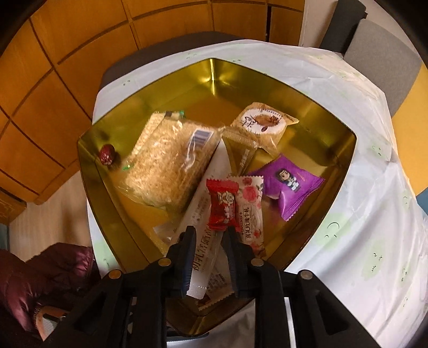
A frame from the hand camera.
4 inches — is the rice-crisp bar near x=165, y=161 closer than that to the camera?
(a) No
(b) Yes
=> a
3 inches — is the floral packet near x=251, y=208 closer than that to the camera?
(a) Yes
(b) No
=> b
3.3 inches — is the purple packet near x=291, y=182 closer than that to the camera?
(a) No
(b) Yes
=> a
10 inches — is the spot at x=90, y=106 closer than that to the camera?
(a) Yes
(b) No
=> b
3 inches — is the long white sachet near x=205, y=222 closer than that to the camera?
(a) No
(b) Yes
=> a
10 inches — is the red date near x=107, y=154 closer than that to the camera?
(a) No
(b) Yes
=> b
